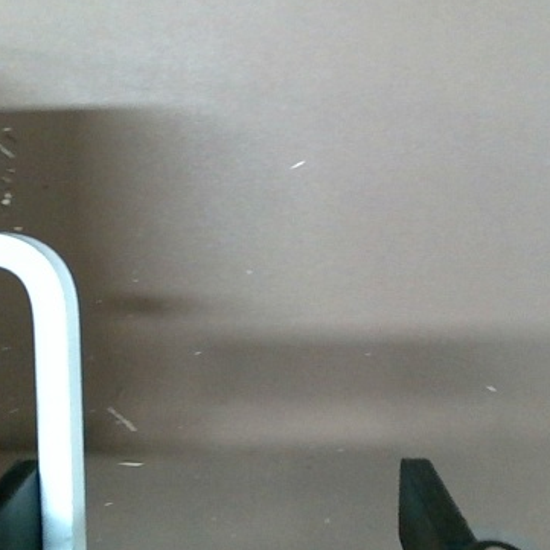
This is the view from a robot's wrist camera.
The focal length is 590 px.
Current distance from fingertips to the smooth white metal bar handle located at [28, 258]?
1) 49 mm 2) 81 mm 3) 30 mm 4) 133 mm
2)
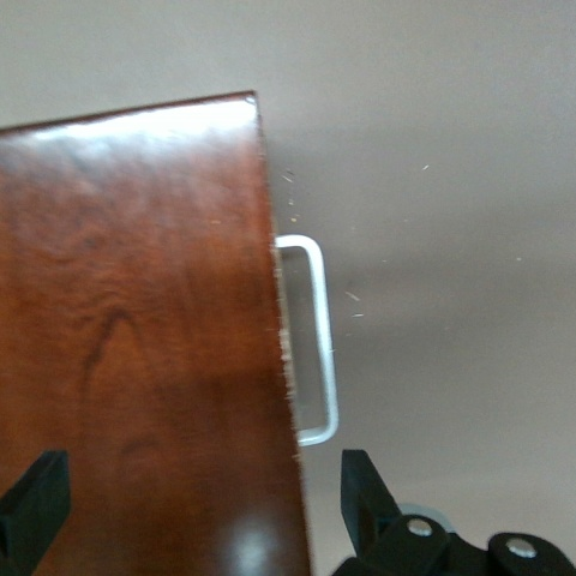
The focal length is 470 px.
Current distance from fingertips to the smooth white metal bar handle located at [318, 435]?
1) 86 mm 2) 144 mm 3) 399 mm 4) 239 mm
3)
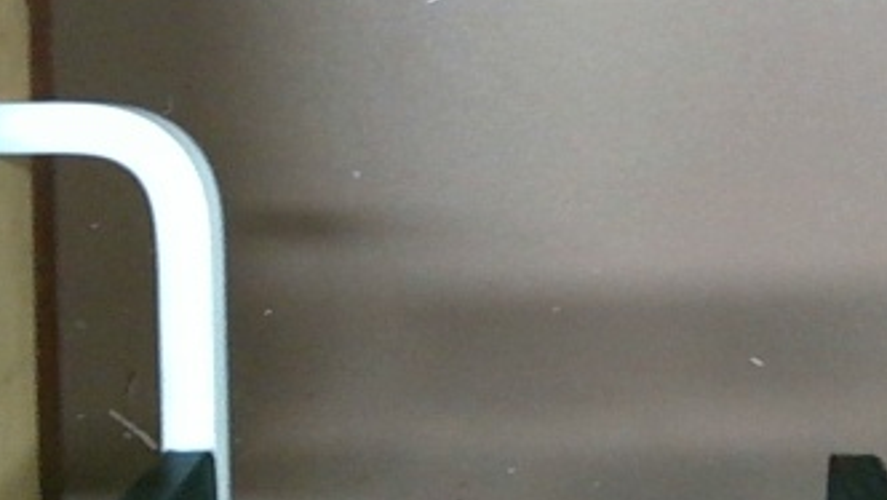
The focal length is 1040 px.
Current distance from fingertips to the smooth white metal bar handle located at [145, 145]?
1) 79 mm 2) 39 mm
1)
